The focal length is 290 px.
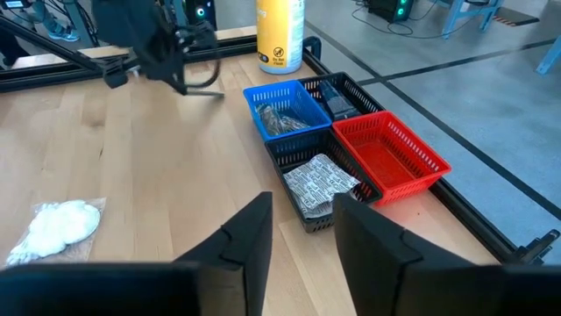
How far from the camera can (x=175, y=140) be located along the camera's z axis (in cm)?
51.8

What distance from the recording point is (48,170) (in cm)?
46.2

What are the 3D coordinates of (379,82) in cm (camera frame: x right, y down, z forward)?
(80.7, -59.8, 227.0)

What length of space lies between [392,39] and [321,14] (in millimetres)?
1014

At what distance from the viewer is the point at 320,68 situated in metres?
0.68

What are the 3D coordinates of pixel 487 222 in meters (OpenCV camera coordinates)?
(0.281, 0.087, 0.377)

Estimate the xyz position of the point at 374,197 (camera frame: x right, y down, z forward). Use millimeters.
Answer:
(127, 52, 374)

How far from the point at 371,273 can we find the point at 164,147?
19.33 inches

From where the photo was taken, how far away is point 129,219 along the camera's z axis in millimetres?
397

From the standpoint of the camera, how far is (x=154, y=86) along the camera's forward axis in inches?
25.71

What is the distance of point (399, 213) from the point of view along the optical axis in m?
0.40

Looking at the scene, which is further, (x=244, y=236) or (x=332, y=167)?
(x=332, y=167)

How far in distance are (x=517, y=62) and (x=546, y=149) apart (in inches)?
49.37

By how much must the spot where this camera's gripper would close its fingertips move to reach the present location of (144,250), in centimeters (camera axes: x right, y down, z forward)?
(-18.3, 10.1, 25.5)

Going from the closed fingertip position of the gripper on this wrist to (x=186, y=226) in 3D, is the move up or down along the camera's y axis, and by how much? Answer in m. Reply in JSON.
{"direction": "down", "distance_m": 0.076}

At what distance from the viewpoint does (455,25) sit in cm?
309.3

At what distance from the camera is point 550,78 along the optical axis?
7.572ft

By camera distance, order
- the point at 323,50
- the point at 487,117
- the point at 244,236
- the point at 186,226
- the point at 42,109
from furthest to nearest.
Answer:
the point at 323,50 > the point at 487,117 > the point at 42,109 > the point at 186,226 > the point at 244,236

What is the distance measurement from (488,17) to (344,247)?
156.11 inches

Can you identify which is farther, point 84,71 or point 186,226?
point 84,71

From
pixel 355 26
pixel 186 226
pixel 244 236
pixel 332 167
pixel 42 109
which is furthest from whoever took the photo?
pixel 355 26

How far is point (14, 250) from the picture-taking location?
34.7 cm

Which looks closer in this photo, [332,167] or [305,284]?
[305,284]

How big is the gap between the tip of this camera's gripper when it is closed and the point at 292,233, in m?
0.29

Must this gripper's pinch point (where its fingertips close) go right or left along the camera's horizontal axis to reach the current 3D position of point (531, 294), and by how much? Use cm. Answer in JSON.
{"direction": "right", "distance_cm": 2.0}

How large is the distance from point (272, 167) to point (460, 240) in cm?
28.6

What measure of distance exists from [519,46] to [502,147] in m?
1.78
